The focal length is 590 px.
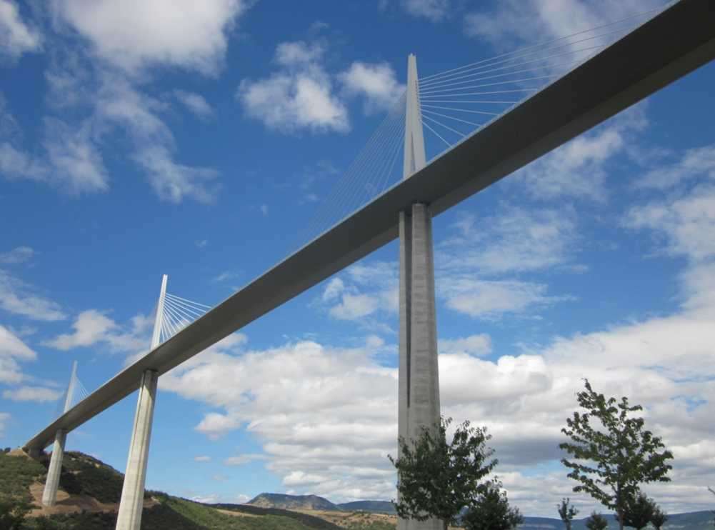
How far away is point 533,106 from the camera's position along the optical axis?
65.9 ft

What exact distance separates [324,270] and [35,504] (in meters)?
47.8

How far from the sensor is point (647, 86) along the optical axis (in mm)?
19406

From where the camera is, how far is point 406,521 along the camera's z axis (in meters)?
21.1

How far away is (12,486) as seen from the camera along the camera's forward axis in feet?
211

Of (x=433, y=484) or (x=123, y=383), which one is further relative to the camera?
(x=123, y=383)

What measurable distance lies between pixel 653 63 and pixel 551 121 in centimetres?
365

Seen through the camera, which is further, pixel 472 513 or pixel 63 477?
pixel 63 477

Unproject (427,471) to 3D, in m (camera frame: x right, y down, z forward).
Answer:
(2.25, 6.64, 19.03)

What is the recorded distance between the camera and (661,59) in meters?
18.3

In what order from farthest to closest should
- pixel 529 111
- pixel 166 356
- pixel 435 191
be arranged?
pixel 166 356 → pixel 435 191 → pixel 529 111

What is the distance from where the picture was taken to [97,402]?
61938 millimetres

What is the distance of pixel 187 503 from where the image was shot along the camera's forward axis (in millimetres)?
79562

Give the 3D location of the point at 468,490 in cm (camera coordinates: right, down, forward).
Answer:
(352, 717, 1888)

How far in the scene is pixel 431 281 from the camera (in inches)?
942

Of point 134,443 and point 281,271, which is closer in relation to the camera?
point 281,271

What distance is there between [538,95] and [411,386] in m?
11.4

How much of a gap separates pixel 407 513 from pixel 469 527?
2929 mm

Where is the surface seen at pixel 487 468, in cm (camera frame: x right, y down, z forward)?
(429, 672, 1955)

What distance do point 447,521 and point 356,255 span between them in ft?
50.2

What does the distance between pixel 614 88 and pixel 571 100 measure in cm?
138

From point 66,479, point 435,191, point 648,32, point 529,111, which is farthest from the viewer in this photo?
point 66,479

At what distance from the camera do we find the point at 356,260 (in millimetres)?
31906
